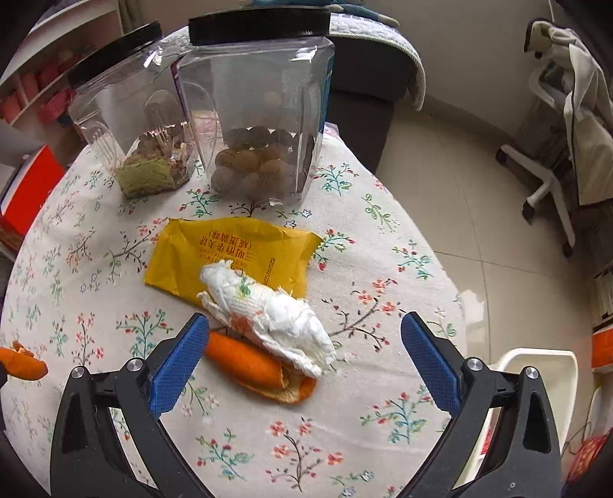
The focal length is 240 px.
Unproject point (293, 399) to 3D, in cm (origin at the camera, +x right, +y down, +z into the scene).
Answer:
(-0.8, 9.0, 12.2)

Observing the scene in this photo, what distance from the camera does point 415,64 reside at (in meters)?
0.261

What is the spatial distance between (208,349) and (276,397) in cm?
5.1

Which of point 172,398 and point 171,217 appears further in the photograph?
point 171,217

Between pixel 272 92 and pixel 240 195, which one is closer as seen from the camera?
pixel 272 92

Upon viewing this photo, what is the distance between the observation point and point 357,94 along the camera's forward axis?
0.353m

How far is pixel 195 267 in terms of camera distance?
0.508 feet

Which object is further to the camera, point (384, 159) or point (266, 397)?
point (384, 159)

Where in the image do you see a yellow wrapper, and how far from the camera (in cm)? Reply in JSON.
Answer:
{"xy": [230, 249], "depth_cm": 15.7}

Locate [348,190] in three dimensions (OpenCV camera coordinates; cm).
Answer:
(3.9, -5.5, 21.3)

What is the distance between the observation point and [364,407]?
0.128 metres

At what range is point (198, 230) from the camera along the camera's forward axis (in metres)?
0.165

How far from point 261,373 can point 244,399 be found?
32 mm

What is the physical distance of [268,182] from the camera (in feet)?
0.595

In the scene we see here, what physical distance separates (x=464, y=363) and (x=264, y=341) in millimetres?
98

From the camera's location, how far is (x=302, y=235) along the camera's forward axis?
161 millimetres

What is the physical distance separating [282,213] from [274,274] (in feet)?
0.202

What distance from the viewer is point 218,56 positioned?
90 mm
